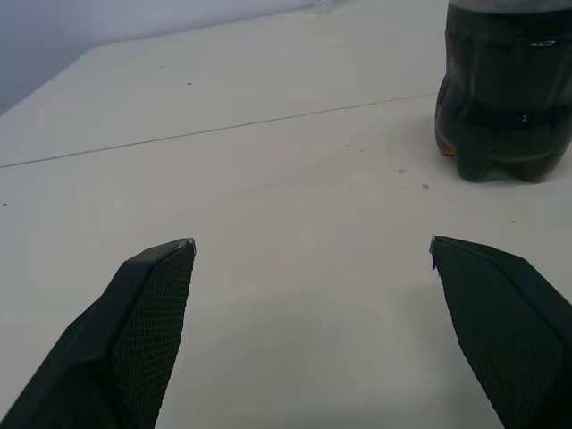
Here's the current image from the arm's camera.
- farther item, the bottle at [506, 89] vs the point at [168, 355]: bottle at [506, 89]
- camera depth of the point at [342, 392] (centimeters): 10.3
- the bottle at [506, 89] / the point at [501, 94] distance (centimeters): 0.2
